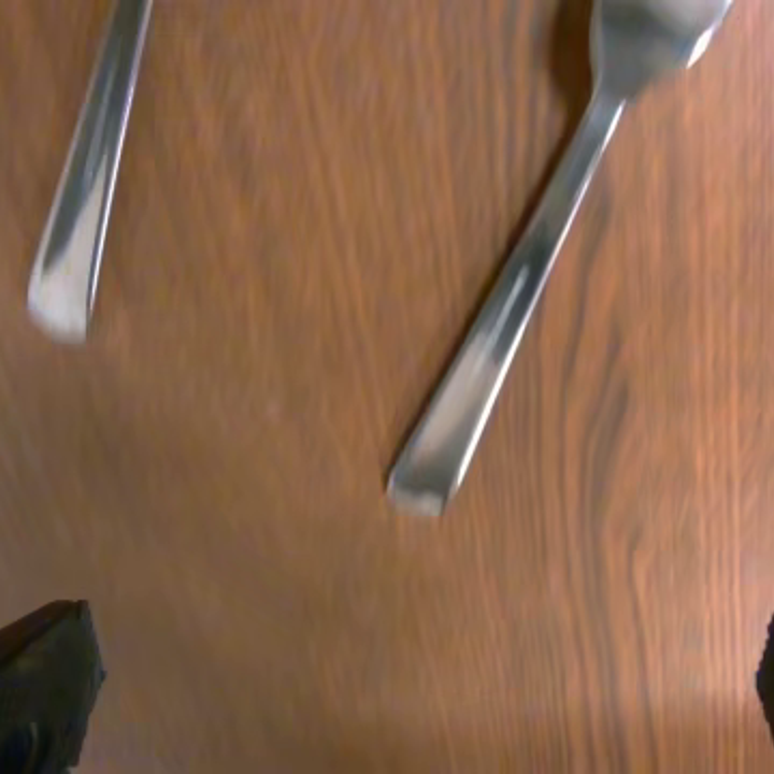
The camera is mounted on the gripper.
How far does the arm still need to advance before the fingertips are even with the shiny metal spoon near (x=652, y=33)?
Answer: 9.2 cm.
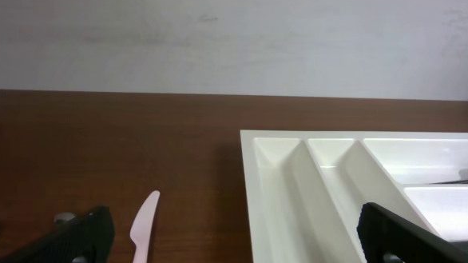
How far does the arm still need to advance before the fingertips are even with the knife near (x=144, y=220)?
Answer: 14.3 cm.
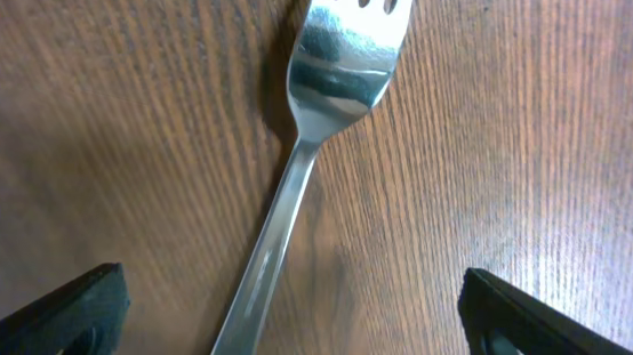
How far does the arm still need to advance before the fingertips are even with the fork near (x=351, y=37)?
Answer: 2.3 cm.
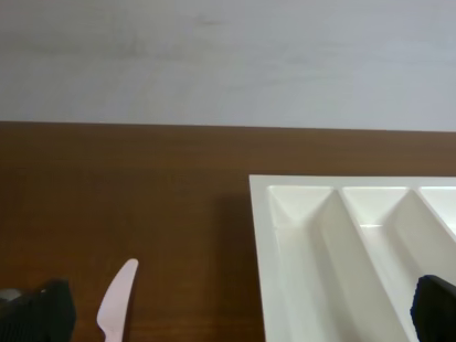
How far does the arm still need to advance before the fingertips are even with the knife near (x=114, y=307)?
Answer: 13.5 cm.
